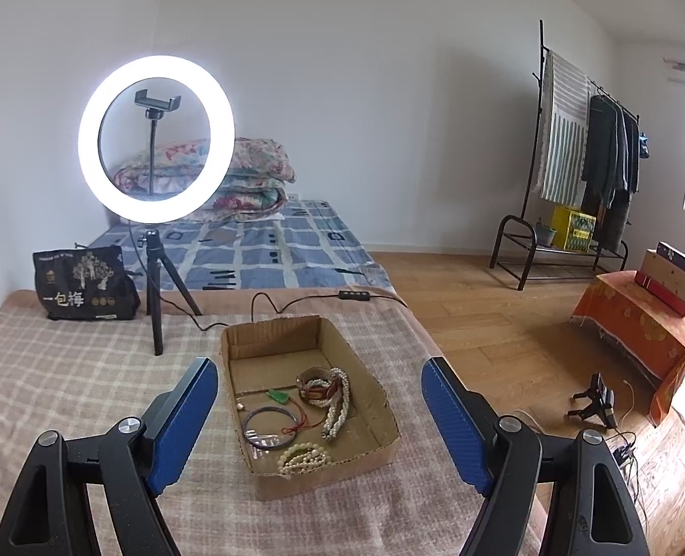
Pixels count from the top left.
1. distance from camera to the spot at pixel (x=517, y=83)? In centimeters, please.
158.5 cm
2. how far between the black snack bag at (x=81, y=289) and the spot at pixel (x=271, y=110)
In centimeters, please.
134.3 cm
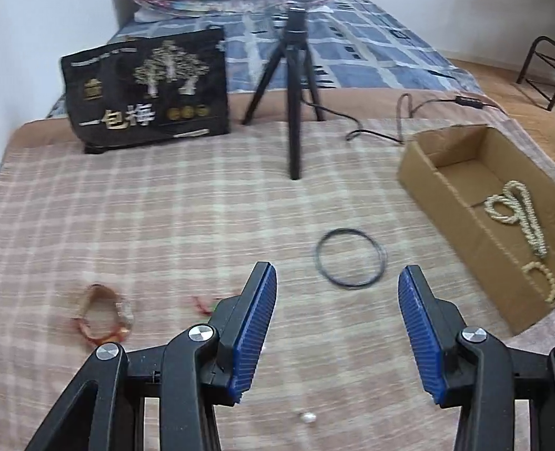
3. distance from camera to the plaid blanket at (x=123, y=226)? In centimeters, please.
33.4 cm
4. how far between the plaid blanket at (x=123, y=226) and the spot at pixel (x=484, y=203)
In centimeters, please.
44.0 cm
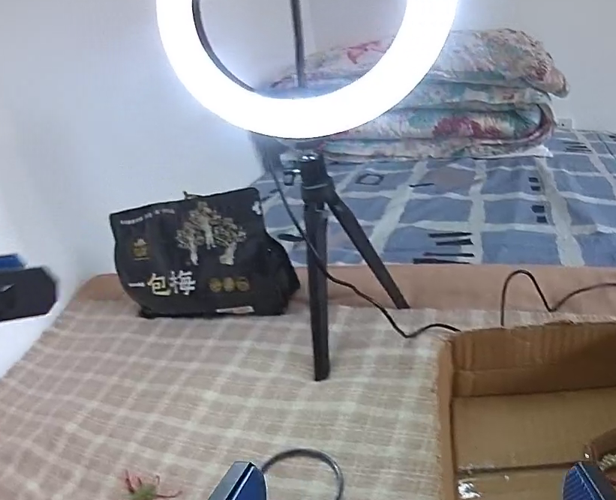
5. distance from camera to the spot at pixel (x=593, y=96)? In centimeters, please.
126.3 cm
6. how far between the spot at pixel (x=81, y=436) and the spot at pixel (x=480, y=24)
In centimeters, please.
151.8 cm
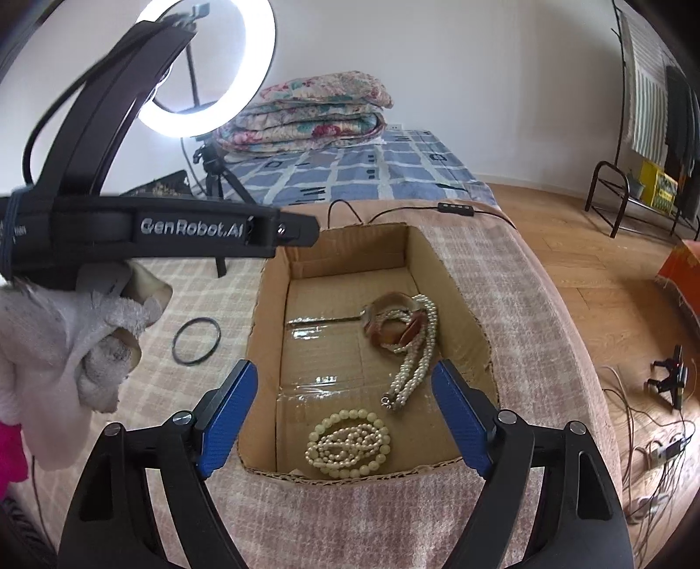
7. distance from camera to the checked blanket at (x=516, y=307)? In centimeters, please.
26.4 cm
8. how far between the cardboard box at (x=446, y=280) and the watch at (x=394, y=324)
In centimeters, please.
7.0 cm
